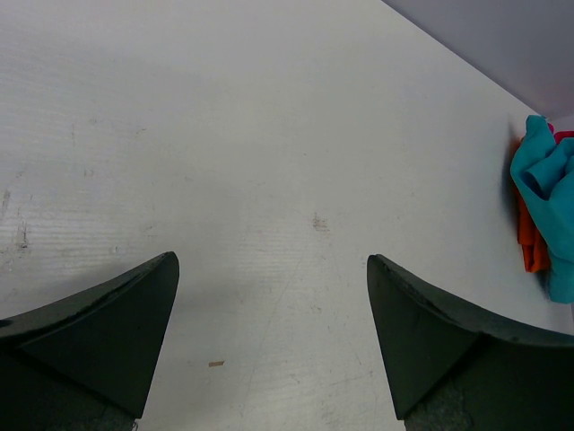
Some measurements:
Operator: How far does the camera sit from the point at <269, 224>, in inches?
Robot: 10.0 in
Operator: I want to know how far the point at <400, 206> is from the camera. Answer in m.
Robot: 0.353 m
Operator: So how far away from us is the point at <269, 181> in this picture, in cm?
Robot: 25.9 cm
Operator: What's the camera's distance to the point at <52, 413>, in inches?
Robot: 2.8 in
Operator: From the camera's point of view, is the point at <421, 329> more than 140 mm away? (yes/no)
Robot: No
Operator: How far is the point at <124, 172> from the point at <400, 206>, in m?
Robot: 0.258 m
